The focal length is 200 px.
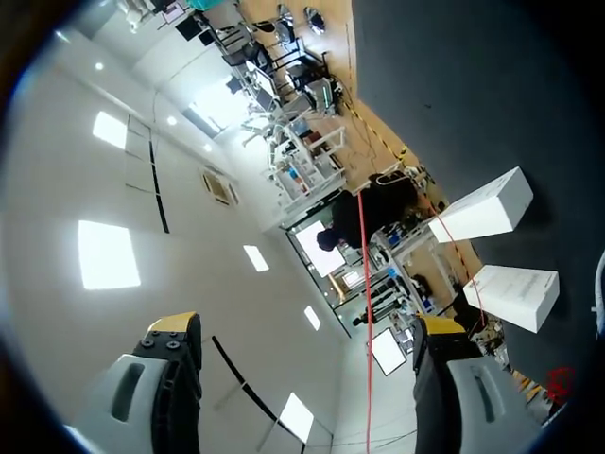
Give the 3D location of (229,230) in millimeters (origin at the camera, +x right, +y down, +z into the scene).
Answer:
(-1450, -22, 3500)

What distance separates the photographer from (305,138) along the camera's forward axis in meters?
4.506

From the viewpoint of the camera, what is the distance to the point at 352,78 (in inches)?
63.69

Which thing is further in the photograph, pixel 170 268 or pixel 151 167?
pixel 151 167

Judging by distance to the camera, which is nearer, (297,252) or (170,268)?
(170,268)

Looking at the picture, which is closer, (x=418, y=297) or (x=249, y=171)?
(x=418, y=297)

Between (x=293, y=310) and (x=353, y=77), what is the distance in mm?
4169

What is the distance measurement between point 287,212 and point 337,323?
149.52 inches

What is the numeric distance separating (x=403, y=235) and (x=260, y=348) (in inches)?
111.61

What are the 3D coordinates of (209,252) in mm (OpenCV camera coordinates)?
(-1387, 291, 2569)

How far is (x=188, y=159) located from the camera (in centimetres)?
335.4

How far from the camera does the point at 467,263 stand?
64.36 inches

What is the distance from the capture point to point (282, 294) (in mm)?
3984

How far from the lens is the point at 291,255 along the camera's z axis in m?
6.249

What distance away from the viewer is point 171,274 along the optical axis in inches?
65.97

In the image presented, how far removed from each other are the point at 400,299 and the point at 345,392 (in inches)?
104.56

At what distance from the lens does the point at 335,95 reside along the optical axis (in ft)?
7.098
